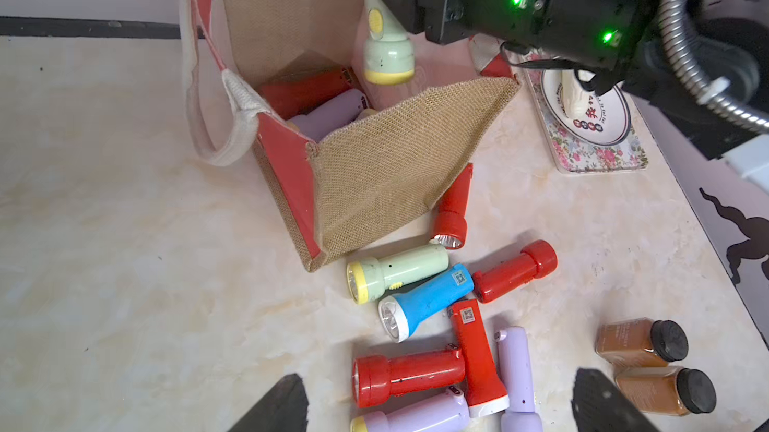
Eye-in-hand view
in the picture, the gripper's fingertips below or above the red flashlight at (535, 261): below
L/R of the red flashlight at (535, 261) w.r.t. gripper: right
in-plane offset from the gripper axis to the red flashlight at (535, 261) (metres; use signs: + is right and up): [0.133, -0.196]
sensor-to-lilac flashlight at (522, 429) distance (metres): 0.380
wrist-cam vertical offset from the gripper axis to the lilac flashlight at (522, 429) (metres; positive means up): -0.294
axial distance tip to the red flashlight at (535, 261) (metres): 0.322
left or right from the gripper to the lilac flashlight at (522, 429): right
